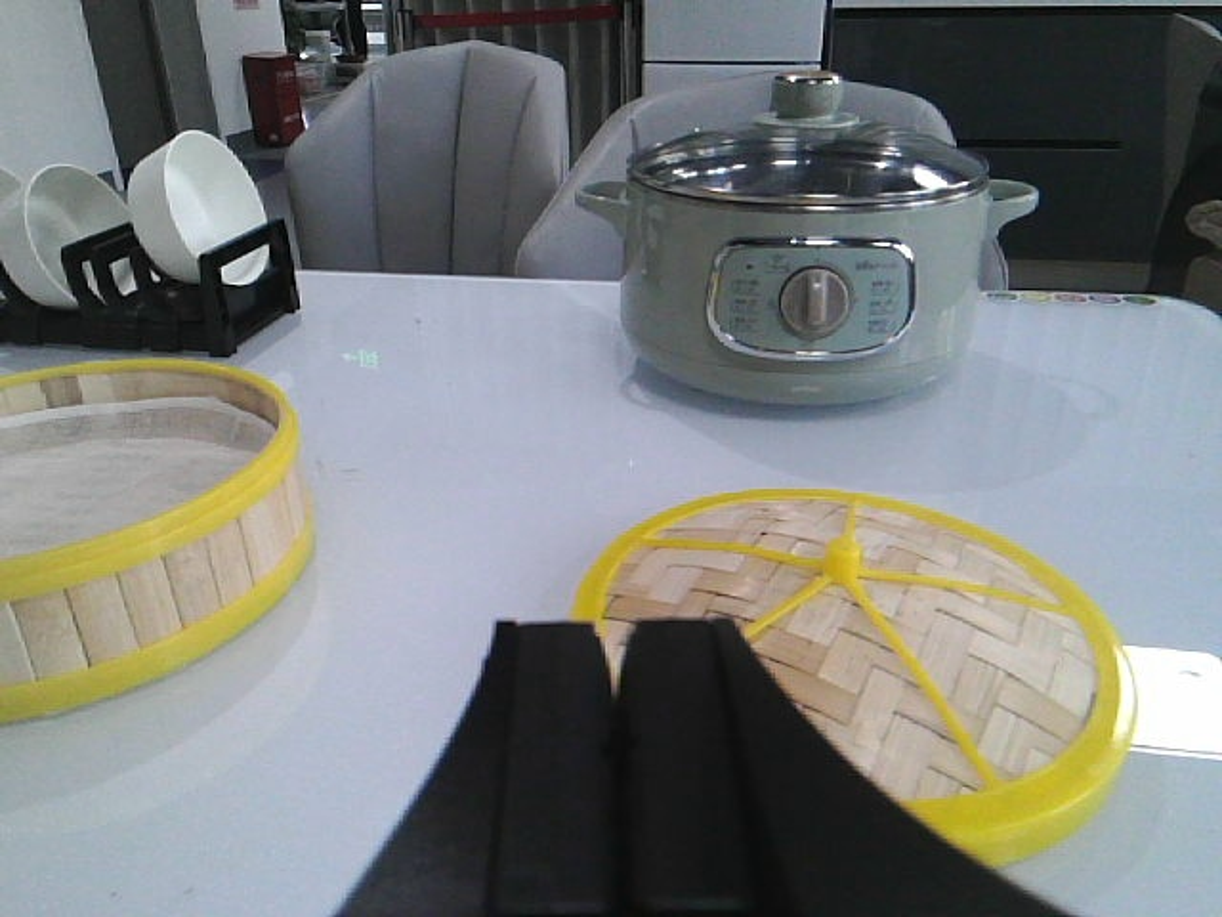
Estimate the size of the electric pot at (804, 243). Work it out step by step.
Physical span: about 25.6 cm
Edge pixels: (634, 157), (965, 347)
Span in the image = sqrt((965 - 634)^2 + (347 - 157)^2) = 382 px
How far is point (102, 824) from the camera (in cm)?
32.3
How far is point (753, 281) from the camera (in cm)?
55.4
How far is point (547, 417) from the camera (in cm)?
61.6
